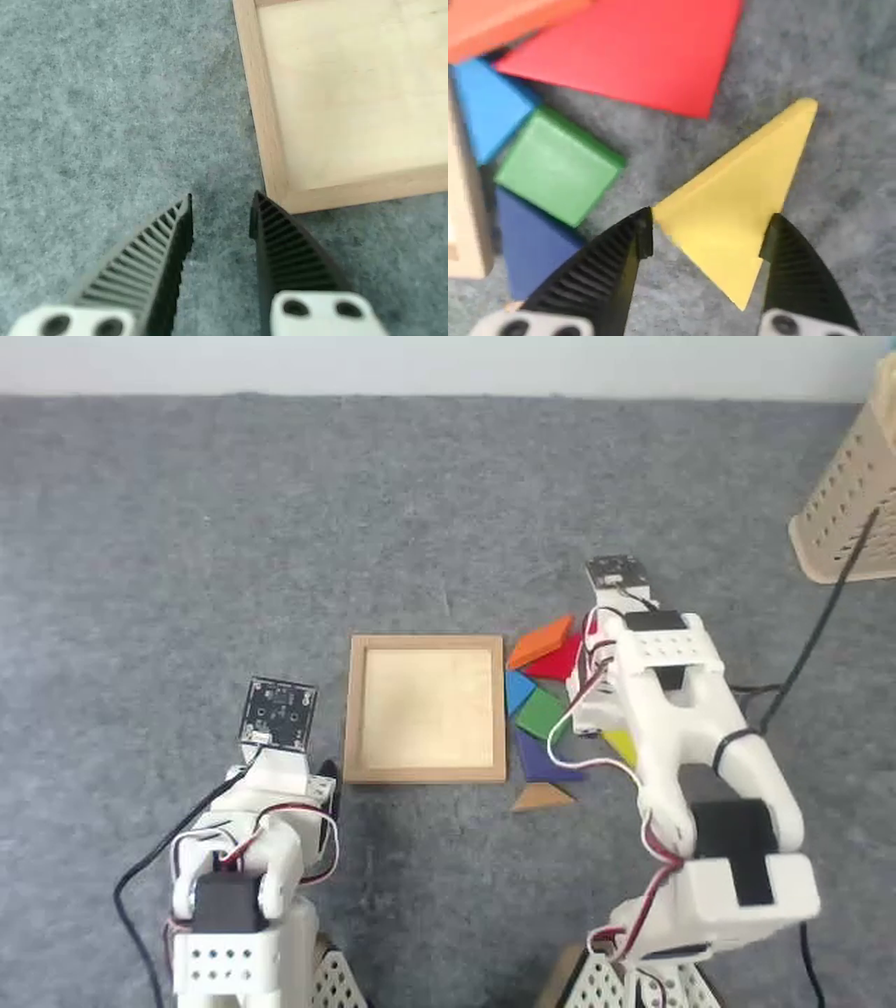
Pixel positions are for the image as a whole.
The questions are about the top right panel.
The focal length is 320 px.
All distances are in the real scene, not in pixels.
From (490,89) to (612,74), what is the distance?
0.129 ft

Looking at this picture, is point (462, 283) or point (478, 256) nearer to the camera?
point (478, 256)

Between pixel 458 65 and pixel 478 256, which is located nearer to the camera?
pixel 458 65

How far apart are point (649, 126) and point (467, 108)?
0.195ft

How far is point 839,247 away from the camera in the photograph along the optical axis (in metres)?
0.130

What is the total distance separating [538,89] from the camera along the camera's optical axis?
110mm

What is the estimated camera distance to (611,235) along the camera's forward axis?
0.342 ft

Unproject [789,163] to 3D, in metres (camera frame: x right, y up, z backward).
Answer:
(0.040, 0.000, -0.106)

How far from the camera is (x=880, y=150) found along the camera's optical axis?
11.2 centimetres

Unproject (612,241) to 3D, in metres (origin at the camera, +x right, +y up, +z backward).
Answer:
(-0.018, -0.025, -0.102)

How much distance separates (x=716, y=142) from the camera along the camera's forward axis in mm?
115

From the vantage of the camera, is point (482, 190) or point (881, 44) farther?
point (482, 190)

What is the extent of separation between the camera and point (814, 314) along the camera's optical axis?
7.6cm

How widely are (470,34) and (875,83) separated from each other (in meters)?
0.122

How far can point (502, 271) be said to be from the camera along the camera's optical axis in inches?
5.73

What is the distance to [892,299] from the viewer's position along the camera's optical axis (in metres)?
0.140

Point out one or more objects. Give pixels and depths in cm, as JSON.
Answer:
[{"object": "yellow triangle", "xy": [742, 197], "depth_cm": 11.0}]

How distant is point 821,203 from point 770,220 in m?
0.023
